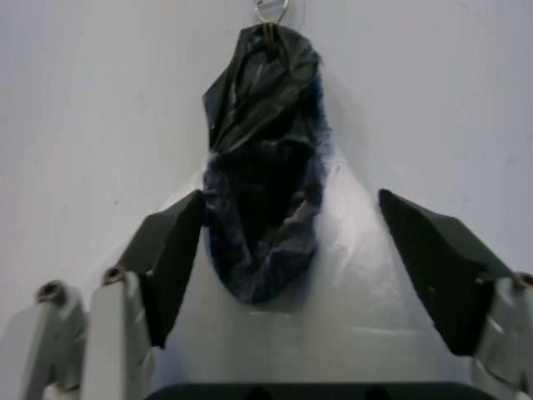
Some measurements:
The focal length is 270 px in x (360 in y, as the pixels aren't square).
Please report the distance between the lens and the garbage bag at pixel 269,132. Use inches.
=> Approx. 5.5 in
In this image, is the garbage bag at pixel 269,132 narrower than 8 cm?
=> Yes
